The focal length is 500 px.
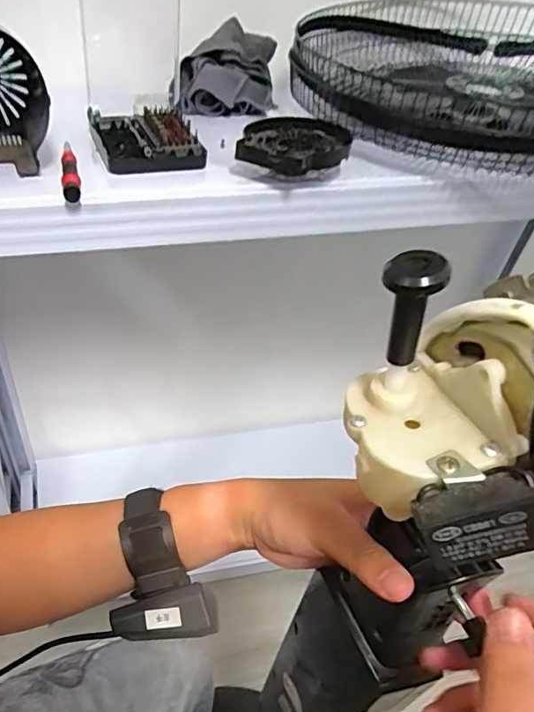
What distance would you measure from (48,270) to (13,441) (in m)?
0.43

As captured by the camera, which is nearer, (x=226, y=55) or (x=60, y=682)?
(x=60, y=682)

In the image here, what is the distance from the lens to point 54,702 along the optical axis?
41.7 cm

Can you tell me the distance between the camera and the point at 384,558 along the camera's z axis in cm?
25.7

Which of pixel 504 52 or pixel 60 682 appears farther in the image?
pixel 504 52

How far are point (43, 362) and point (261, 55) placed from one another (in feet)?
2.40

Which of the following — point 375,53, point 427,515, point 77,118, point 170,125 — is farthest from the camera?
point 375,53

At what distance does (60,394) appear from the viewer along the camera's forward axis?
1.18 meters

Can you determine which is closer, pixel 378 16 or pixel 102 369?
pixel 378 16

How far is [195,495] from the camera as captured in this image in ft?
1.06

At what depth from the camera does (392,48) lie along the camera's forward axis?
3.166 feet

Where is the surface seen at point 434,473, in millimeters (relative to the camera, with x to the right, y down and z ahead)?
(54, 44, 182)

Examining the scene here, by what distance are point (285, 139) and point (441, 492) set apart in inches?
21.16

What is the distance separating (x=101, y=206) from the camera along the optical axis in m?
0.53

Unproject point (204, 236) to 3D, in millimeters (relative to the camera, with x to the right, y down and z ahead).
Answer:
(-80, -121, 591)

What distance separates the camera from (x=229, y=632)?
103.9cm

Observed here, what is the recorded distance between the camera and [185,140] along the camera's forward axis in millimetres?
604

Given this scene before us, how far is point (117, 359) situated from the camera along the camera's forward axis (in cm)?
118.1

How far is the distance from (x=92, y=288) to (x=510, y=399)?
986 millimetres

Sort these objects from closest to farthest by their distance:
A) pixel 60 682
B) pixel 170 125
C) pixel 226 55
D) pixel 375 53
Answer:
pixel 60 682 → pixel 170 125 → pixel 226 55 → pixel 375 53

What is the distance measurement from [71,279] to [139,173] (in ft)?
1.71

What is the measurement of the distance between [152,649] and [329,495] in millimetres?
422

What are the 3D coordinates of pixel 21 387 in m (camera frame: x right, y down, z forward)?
(-0.605, 0.082, 1.136)
